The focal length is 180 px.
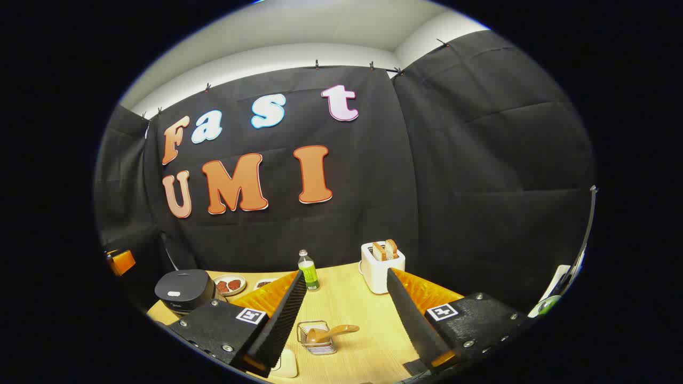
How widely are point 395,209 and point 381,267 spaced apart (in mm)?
476

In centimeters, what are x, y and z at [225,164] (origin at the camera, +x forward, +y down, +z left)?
(73.7, -18.5, 62.1)

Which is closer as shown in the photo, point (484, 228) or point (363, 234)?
point (484, 228)

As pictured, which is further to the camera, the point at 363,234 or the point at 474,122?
the point at 363,234

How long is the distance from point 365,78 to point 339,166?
73.7 centimetres

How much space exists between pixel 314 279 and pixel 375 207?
1.735 feet

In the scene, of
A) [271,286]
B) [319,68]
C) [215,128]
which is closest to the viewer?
[271,286]

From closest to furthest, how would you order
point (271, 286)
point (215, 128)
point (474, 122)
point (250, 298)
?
point (250, 298)
point (271, 286)
point (474, 122)
point (215, 128)

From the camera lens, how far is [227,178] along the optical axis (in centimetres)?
74.1

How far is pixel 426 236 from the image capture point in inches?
34.37

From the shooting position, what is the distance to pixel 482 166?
54.7cm

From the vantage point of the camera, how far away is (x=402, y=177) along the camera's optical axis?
0.91m

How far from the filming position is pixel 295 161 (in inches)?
32.41

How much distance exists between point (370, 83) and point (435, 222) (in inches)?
41.20

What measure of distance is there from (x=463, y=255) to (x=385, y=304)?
49.0cm

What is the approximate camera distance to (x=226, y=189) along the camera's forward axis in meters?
0.74

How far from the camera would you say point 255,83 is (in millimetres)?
742

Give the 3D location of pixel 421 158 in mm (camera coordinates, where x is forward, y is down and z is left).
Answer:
(877, -239, -439)

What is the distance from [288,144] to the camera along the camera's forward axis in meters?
0.81

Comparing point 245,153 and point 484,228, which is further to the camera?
point 245,153

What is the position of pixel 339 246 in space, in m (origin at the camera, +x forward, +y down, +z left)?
(0.885, 0.310, 0.021)

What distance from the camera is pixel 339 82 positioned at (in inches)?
33.41

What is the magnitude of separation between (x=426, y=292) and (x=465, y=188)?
2.464 feet
